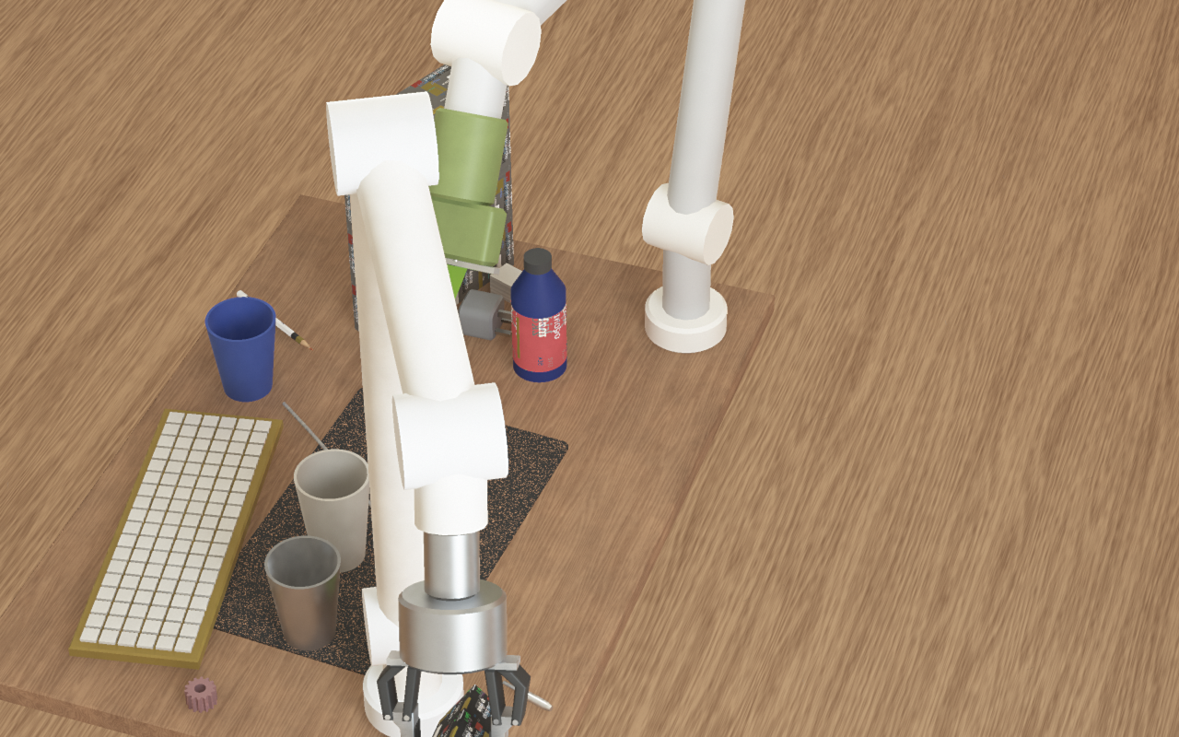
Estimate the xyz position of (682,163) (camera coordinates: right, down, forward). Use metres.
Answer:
(0.099, -0.217, 2.946)

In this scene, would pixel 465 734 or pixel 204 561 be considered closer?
pixel 465 734

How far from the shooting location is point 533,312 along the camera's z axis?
2.969m

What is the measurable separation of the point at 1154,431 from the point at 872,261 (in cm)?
55.3

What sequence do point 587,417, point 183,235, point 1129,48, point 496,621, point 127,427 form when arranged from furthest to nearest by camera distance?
point 1129,48, point 183,235, point 127,427, point 587,417, point 496,621

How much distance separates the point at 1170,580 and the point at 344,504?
4.961 feet

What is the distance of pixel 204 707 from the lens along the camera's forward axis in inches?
104.94

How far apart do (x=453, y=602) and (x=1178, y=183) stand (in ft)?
8.691

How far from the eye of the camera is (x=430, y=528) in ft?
6.943

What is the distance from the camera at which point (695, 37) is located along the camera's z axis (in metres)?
2.882

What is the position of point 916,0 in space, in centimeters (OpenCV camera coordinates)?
(57.8, -65.1, 493.0)

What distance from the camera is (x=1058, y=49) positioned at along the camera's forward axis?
15.785 ft

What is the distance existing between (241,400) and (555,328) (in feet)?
1.144

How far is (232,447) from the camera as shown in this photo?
9.613ft

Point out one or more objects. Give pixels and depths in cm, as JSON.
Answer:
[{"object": "keyboard", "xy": [178, 540], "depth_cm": 282.4}]

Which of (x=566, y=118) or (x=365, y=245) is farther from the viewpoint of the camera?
(x=566, y=118)

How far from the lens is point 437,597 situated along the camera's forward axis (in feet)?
7.005

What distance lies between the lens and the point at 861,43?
15.838ft
